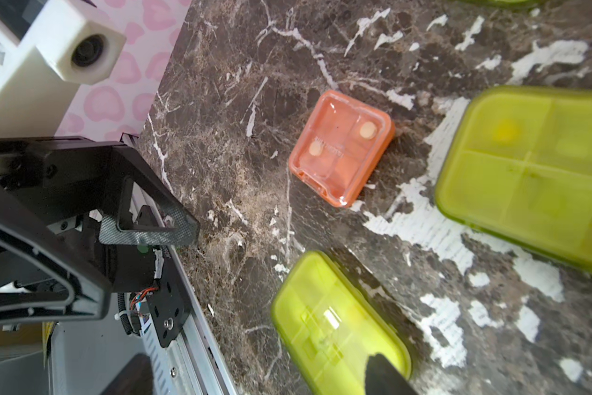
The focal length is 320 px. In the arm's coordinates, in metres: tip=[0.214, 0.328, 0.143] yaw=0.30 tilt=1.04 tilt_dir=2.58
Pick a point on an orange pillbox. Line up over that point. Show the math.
Orange pillbox: at (347, 132)
Going straight down, the gripper lands at: (431, 327)
Offset right in the image ≈ -0.036 m
Offset up in the image ≈ 0.121 m
Image right, in the arm's axes = (cos(yaw), sin(yaw)) = (cos(0.30), sin(0.30)) = (0.955, 0.296)
Image up, in the arm's axes = (-sin(yaw), cos(yaw)) = (-0.296, 0.955)
Move = offset right × image right + offset up × image up = -0.036 × (0.955, 0.296) + 0.121 × (-0.296, 0.955) = (-0.070, 0.105) m
Target = tip + move = (0.214, 0.328) + (-0.070, 0.105) = (0.144, 0.433) m
Distance to move = √((-0.070)² + 0.105²) = 0.126 m
Lined up before the move (within 0.02 m)? 0.126 ≥ 0.02, so no
